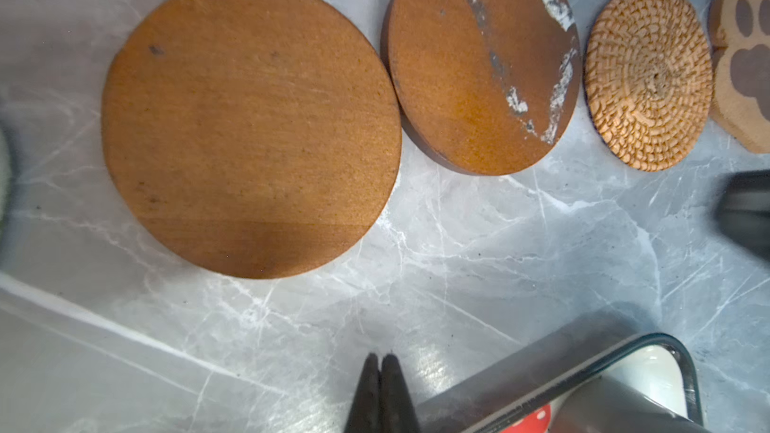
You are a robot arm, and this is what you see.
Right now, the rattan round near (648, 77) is 23 centimetres from the gripper tips.
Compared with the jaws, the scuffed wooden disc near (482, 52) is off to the right.
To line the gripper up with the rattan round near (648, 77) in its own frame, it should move 17 centimetres to the right and 6 centimetres up.
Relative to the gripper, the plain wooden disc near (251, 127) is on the left.
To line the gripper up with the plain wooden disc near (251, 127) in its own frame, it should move 5 centimetres to the left and 5 centimetres up.
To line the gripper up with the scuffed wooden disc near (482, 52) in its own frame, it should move 5 centimetres to the right and 8 centimetres up.
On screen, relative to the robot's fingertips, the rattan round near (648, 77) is higher.
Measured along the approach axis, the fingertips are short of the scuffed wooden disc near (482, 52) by 10 centimetres.
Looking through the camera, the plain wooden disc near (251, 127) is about 12 centimetres away.
